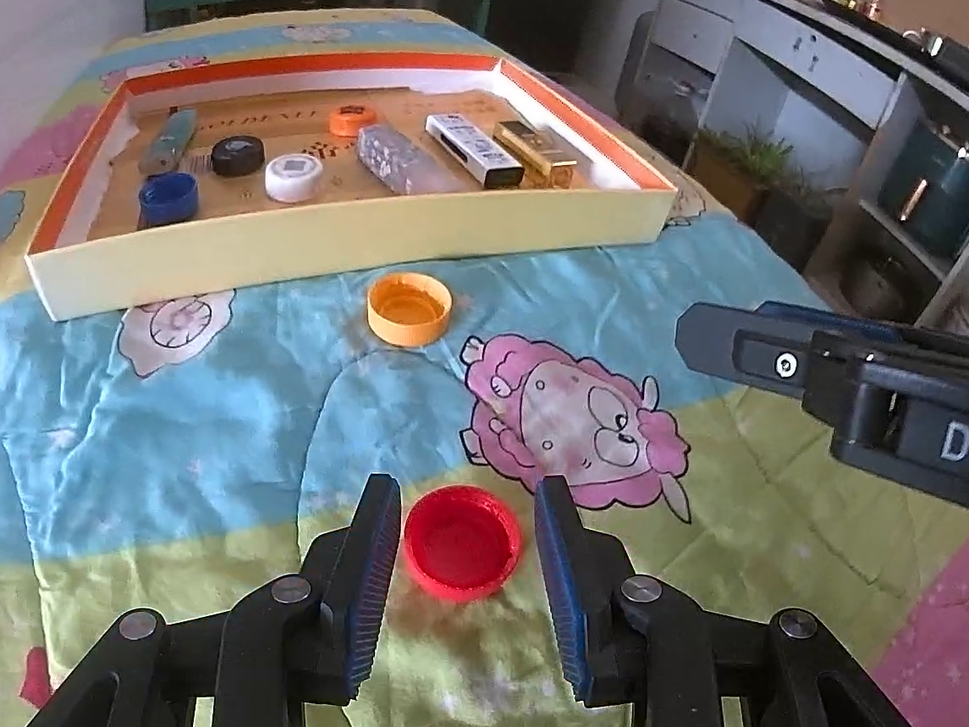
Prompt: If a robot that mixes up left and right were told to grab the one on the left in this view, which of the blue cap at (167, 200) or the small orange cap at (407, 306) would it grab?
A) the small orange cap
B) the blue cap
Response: A

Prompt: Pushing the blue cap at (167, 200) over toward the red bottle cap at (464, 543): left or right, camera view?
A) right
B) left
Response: A

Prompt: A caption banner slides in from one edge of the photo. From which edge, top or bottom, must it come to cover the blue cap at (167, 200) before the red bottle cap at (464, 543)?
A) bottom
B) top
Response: B

